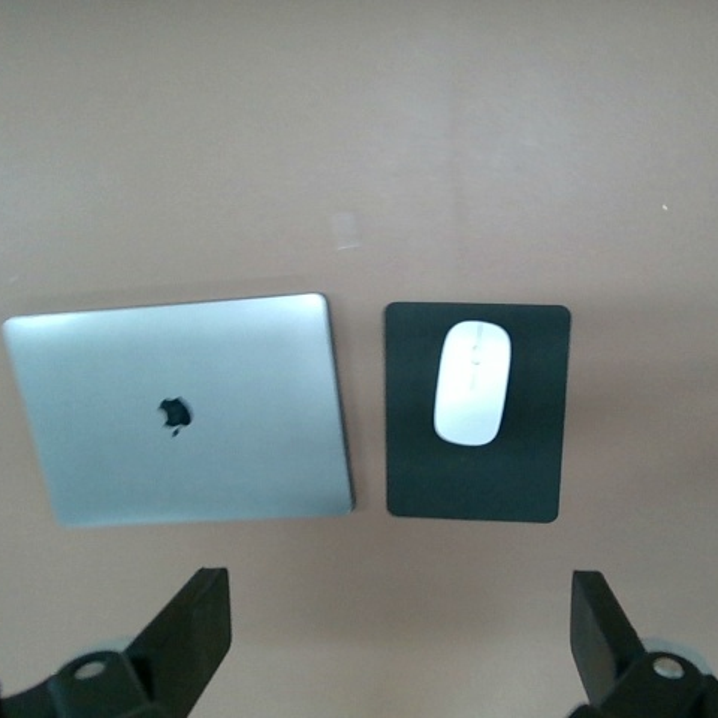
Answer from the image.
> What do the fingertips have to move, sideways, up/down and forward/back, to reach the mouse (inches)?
right 2 inches; up 2 inches; forward 14 inches
